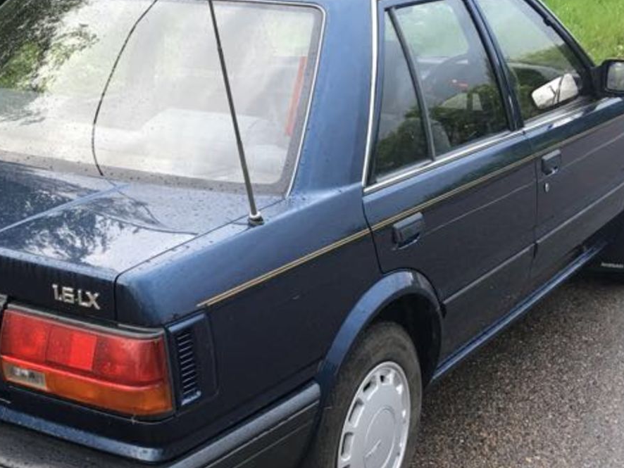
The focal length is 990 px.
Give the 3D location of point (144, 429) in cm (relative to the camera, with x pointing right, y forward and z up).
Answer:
(-35, 204, -41)

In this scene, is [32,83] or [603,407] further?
[603,407]

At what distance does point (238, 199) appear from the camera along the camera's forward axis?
2.42m

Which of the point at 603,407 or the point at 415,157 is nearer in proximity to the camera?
the point at 415,157

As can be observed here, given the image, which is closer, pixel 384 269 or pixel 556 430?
pixel 384 269

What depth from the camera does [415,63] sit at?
10.1 feet

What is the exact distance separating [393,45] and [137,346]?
140 centimetres

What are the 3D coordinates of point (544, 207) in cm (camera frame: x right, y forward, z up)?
(84, 378, 9)

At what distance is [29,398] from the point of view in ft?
6.96

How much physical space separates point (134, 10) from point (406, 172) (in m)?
0.94

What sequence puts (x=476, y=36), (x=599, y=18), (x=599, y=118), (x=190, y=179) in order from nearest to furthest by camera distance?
(x=190, y=179) < (x=476, y=36) < (x=599, y=118) < (x=599, y=18)

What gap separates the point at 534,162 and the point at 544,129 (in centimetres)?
19

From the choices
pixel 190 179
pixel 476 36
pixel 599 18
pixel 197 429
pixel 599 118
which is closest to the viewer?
pixel 197 429

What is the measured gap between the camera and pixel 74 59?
2.91 metres

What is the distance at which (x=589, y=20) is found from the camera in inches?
525

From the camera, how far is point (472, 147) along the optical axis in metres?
3.28

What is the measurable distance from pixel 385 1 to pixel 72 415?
1.60 metres

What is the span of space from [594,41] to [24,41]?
10349mm

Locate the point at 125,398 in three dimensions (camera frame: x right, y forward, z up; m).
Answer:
(-0.38, 2.01, -0.34)

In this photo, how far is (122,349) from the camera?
199 cm

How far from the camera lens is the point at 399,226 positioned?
9.11ft

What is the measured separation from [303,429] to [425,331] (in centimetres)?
80

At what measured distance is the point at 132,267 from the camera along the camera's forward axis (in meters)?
2.01
